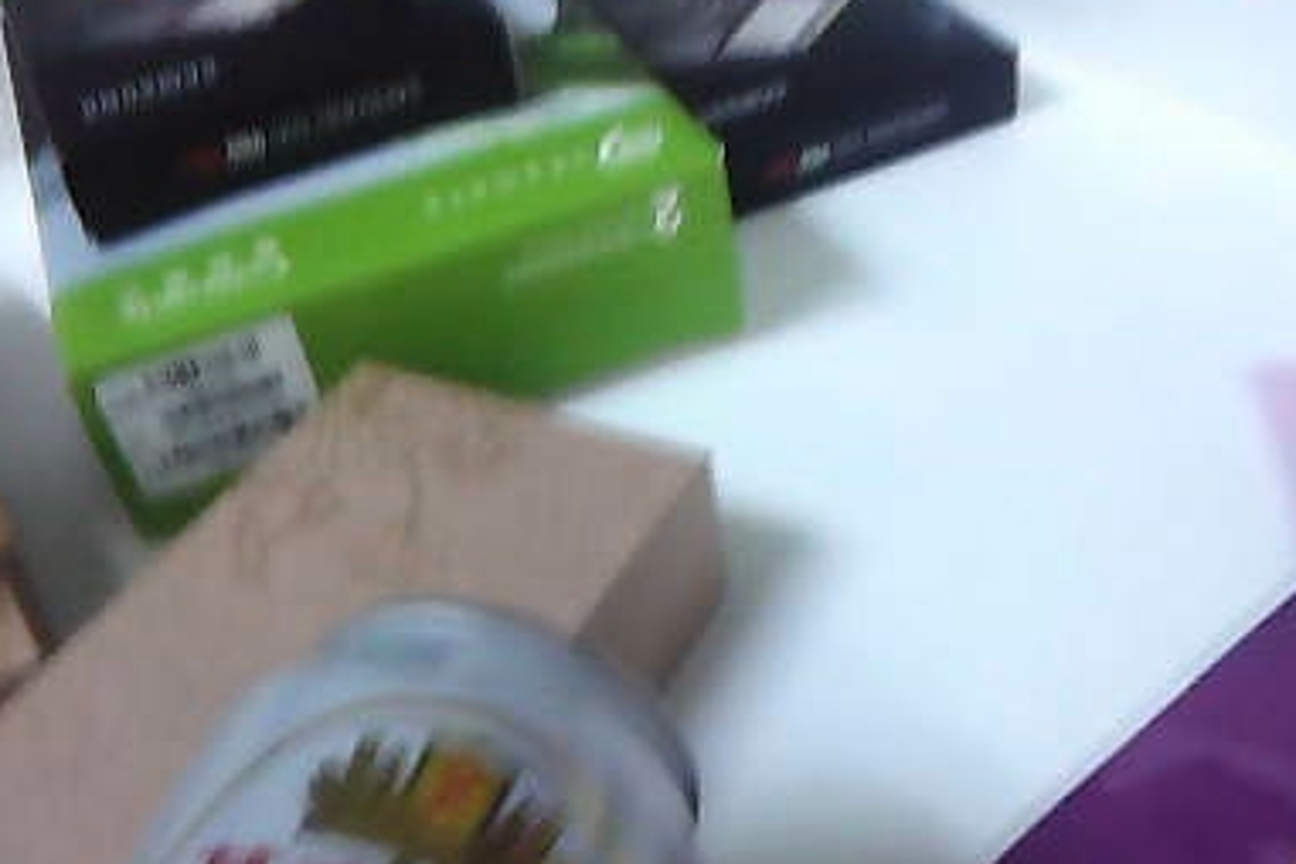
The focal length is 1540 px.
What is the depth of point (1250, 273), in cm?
34.2
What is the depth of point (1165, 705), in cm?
25.8
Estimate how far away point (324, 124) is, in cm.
33.2
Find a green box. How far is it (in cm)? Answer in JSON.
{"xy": [423, 277], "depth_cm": 31.2}
